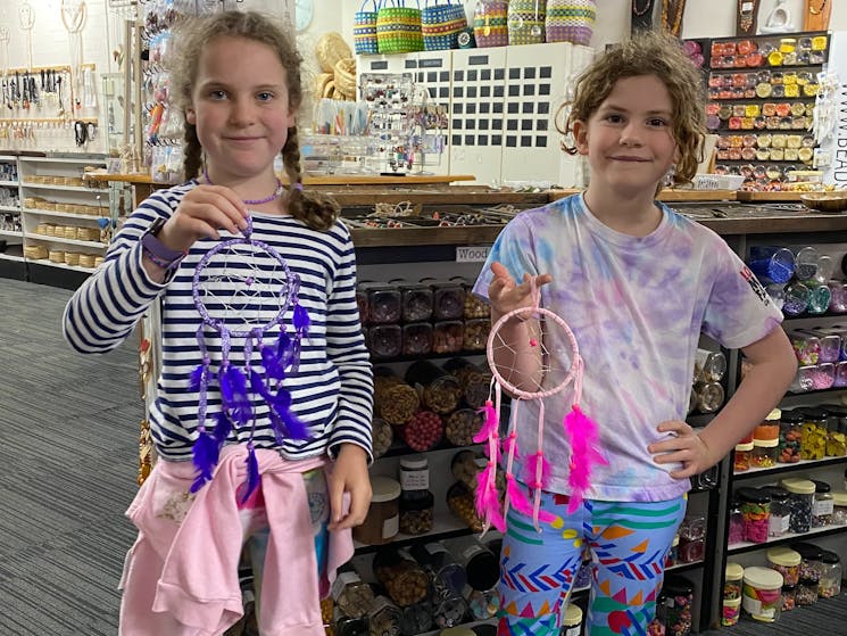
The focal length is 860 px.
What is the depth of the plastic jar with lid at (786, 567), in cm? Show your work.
Opposite edges: (785, 546), (785, 585)
True size ≈ 13.7 cm
Size in pixels = 585 - 546 = 39 px
Distance from the camera = focal length · true size / size in pixels = 860 · 13.7 / 39 = 302.1 cm
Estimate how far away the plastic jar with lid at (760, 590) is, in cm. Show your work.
Opposite edges: (762, 566), (762, 622)
True size ≈ 19.0 cm
Size in pixels = 622 - 566 = 56 px
Distance from the camera = focal length · true size / size in pixels = 860 · 19.0 / 56 = 291.8 cm
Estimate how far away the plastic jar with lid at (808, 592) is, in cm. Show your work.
Opposite edges: (807, 580), (807, 605)
True size ≈ 9.0 cm
Size in pixels = 605 - 580 = 25 px
Distance from the camera = focal length · true size / size in pixels = 860 · 9.0 / 25 = 309.6 cm
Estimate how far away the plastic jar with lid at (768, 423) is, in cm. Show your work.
Opposite edges: (774, 408), (774, 439)
True size ≈ 10.5 cm
Size in pixels = 439 - 408 = 31 px
Distance from the camera = focal length · true size / size in pixels = 860 · 10.5 / 31 = 291.3 cm
